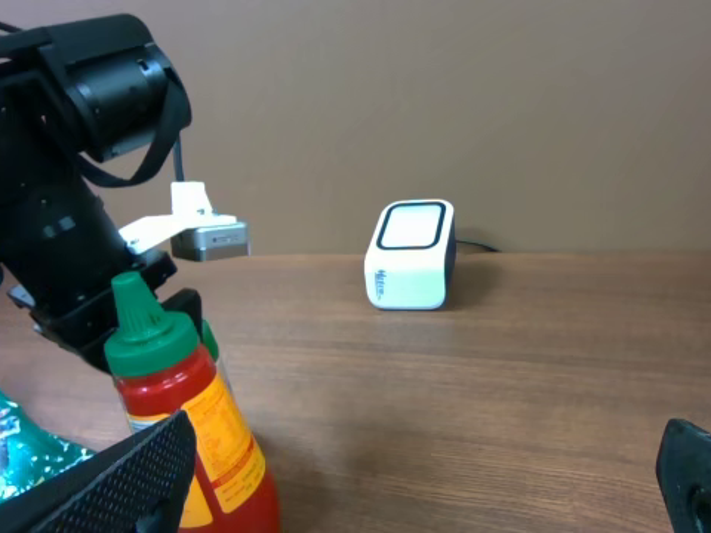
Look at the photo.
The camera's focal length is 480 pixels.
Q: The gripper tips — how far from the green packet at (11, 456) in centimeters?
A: About 41.7 centimeters.
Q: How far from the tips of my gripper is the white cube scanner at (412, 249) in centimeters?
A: About 42.5 centimeters.
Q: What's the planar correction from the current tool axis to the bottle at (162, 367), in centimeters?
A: Left: 12.1 centimeters; down: 6.1 centimeters.
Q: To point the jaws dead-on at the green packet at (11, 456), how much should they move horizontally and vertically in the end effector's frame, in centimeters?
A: Left: 31.0 centimeters; down: 20.6 centimeters.
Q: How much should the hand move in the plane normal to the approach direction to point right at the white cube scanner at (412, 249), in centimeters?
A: Left: 1.8 centimeters; down: 12.8 centimeters.
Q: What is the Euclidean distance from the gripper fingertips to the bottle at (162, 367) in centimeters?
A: About 17.1 centimeters.
